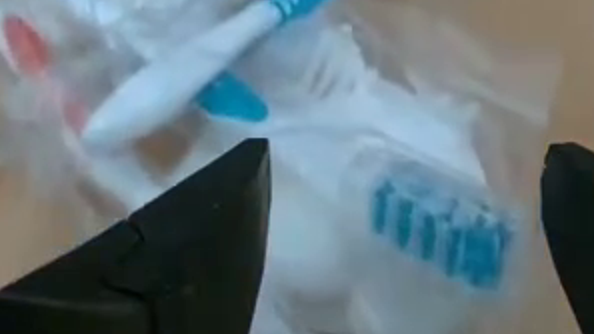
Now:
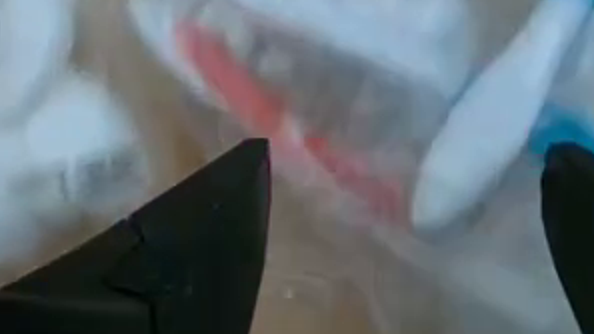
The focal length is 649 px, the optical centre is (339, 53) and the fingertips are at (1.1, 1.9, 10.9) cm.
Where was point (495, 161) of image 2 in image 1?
[159, 106]
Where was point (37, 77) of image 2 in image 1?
out of view
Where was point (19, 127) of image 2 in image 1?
out of view
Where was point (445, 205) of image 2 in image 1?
[110, 134]
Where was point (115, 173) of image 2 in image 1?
out of view
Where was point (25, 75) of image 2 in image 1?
out of view
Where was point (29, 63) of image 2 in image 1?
out of view
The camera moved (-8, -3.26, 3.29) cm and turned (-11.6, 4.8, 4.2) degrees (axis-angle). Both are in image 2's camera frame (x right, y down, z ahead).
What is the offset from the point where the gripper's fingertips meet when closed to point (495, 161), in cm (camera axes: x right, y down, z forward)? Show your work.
Same point in image 1: (159, 106)
Lens distortion: small
With the camera's turn undone = (159, 106) rotated by (11.6, -4.8, -4.2) degrees = (98, -11)
Disparity in x = 98 - 495 = -397 px
Pixels from centre = 98 - 339 = -241 px
Depth = (focal length * move right - pixels from centre * move ahead) / disparity = (649 * (-8) - (-241) * 3.29) / (-397) = (-5192 - (-792.89)) / (-397) = -4399.11 / (-397) = 11.1 cm
Right of the camera = (x - centre x) * depth / focal length = (495 - 339) * 11.1 / 649 = 2.7 cm
Down from the camera = (y - centre y) * depth / focal length = (161 - 53) * 11.1 / 649 = 1.8 cm
Offset = (right, down, depth) - fingertips = (2.7, 1.8, 11.1) - (1.1, 1.9, 10.9) = (1.6, -0.1, 0.2) cm
Between the fingers? yes
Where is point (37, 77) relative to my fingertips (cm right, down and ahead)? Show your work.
Same point in image 1: out of view, so can't triangulate
Estimated depth ≈ 13.2 cm
Right of the camera = (x - centre x) * depth / focal length = (37 - 339) * 13.2 / 649 = -6.1 cm
Down from the camera = (y - centre y) * depth / focal length = (77 - 53) * 13.2 / 649 = 0.5 cm
Offset = (right, down, depth) - fingertips = (-6.1, 0.5, 13.2) - (1.1, 1.9, 10.9) = (-7.2, -1.4, 2.3) cm
Between the fingers? no
